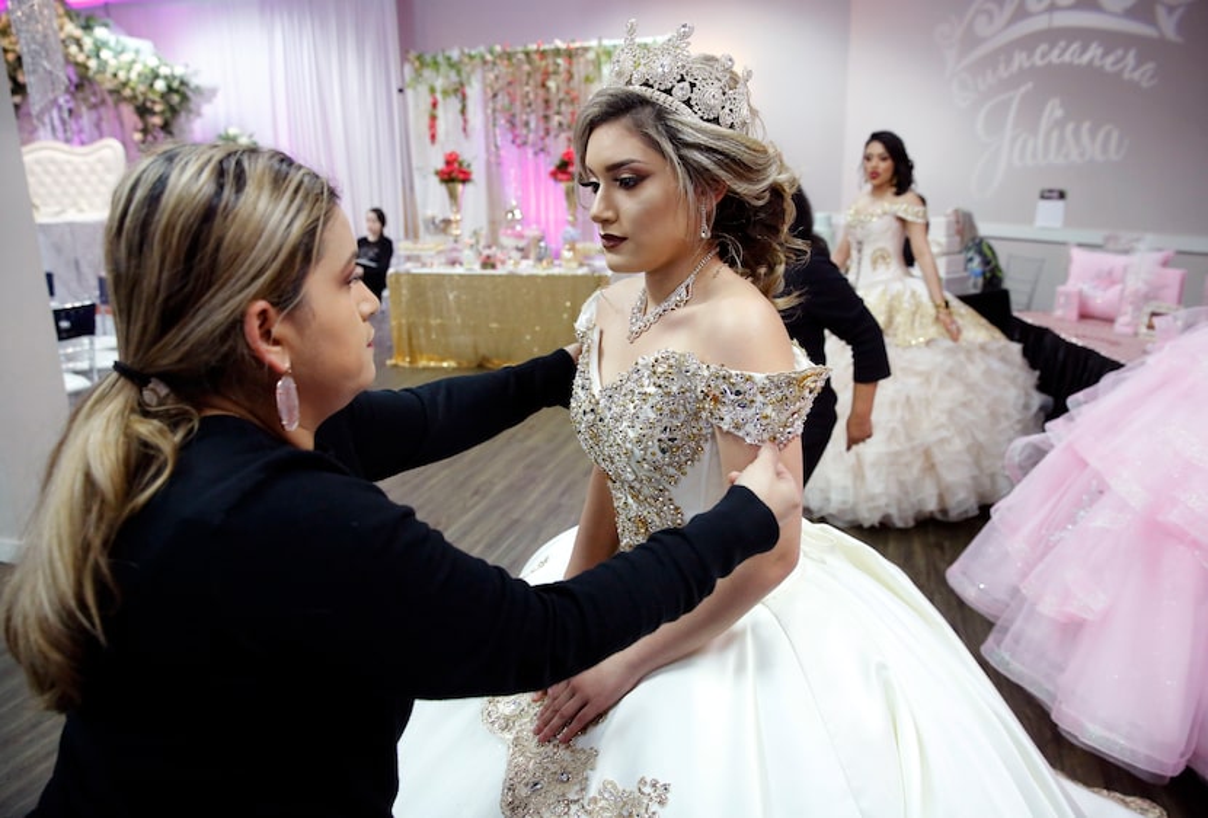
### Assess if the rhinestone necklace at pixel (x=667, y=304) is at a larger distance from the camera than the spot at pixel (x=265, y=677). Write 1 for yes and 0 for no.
1

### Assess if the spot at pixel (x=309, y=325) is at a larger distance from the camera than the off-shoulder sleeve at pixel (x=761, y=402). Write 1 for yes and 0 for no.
0

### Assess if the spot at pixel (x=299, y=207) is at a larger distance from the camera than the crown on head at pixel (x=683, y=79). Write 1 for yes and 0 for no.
0

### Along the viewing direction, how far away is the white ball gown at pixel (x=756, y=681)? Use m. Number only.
1.171

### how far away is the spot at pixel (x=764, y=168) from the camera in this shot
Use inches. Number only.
50.2

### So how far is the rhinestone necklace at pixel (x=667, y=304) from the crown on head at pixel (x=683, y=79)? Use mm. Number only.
272

